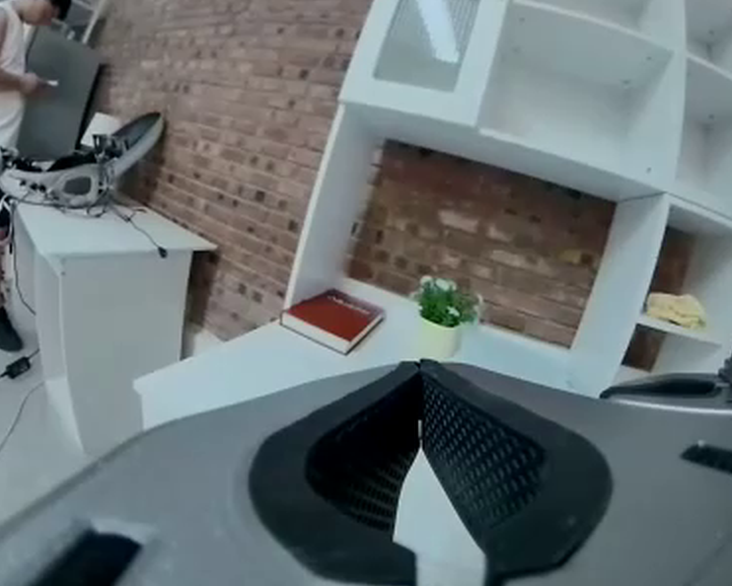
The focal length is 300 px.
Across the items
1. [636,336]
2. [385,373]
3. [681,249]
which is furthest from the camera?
[636,336]

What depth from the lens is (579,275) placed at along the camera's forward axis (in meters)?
0.720

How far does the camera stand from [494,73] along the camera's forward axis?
458mm

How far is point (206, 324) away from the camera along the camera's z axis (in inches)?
49.26

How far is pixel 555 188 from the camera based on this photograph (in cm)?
68.8

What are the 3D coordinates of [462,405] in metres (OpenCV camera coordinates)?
(0.029, 0.036, 0.090)

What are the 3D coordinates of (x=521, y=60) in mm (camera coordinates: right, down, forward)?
(413, -607, 565)

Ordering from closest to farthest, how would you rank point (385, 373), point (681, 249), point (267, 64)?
1. point (385, 373)
2. point (681, 249)
3. point (267, 64)

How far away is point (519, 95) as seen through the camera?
0.607 metres

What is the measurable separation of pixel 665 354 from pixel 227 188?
1.534 meters

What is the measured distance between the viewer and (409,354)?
2.349 feet

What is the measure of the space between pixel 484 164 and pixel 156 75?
167.2 centimetres

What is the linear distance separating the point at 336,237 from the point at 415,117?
1.235ft

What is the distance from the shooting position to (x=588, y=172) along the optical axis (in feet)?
1.509

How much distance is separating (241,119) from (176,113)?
0.446 meters

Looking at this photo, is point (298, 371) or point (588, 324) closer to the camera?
point (298, 371)

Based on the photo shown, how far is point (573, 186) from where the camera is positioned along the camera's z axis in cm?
61.6

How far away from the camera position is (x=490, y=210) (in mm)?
766

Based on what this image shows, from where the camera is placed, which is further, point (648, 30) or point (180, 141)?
point (180, 141)

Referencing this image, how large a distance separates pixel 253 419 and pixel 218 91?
4.576ft

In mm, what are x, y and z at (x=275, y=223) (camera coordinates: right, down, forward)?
(-326, -235, 1030)

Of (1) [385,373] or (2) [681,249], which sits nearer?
(1) [385,373]

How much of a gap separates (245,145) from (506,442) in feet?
3.981
